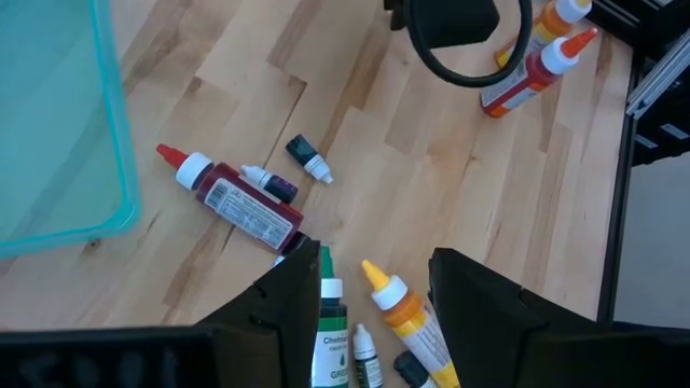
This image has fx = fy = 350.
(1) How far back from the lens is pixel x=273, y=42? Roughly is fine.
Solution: 33 centimetres.
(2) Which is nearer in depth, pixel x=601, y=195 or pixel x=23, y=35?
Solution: Pixel x=23, y=35.
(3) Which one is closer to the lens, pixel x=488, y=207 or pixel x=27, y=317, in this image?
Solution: Pixel x=27, y=317.
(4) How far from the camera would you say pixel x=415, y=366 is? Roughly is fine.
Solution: 28 centimetres.
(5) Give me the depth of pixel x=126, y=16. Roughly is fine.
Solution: 29 centimetres.
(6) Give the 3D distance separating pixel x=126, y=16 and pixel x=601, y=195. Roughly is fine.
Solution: 51 centimetres.
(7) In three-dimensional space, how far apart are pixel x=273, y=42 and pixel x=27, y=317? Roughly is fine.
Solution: 28 centimetres.
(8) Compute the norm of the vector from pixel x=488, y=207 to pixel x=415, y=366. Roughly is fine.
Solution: 17 centimetres.
